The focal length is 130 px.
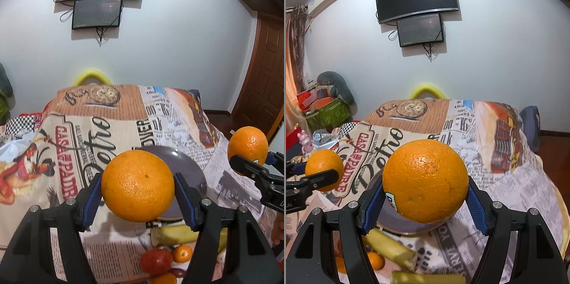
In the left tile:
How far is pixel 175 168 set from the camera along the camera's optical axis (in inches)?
12.23

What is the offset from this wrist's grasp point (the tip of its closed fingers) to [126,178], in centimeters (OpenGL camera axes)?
(-0.9, 0.6, 3.4)

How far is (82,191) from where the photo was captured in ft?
0.276

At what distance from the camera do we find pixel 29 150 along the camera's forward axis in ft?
0.742

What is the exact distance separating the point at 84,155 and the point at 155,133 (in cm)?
21.1

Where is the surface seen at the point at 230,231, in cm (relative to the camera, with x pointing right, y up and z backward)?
(5.5, -5.5, -5.6)

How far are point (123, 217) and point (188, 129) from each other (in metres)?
0.384

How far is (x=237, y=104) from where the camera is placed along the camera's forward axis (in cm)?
172.0

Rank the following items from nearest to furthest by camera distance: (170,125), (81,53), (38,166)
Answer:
(38,166) → (170,125) → (81,53)

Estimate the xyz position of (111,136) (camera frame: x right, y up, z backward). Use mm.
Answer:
(-86, 15, -377)

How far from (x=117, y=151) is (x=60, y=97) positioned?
1.053 ft

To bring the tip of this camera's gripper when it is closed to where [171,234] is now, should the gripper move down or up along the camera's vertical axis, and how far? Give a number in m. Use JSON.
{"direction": "down", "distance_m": 0.111}

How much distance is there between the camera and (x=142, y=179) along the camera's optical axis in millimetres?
96

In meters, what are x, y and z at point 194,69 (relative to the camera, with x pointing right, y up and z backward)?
(0.613, 0.835, -1.300)

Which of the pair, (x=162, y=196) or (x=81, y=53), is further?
(x=81, y=53)

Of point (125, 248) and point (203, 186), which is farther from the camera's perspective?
point (203, 186)

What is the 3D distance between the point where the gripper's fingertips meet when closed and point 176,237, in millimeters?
138

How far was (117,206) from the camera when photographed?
0.093 meters

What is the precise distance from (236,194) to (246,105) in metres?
1.987

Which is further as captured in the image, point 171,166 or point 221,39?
point 221,39

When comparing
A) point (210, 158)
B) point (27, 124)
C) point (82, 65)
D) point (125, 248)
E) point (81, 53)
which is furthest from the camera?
point (82, 65)

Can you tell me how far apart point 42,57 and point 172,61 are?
4.191 ft

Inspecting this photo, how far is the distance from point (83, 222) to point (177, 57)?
4.901ft

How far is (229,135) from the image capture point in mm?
1544

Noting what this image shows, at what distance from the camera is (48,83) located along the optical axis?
95.8 cm

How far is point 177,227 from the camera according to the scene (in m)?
0.183

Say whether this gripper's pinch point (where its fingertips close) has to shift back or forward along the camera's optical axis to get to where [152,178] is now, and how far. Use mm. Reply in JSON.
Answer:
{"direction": "back", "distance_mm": 32}
